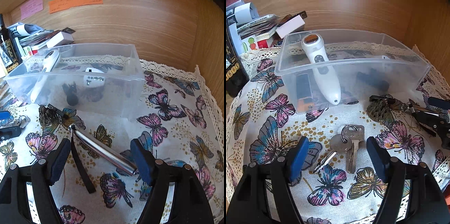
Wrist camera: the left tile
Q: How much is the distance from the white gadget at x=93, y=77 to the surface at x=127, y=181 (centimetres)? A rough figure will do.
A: 13 cm
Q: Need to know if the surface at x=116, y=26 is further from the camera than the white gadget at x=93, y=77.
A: yep
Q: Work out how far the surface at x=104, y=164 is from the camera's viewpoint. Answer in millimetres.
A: 117 mm
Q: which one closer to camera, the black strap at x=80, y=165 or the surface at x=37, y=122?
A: the black strap at x=80, y=165
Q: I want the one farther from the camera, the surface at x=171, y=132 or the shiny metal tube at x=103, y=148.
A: the surface at x=171, y=132
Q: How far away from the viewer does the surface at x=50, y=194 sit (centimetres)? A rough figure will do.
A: 4 cm
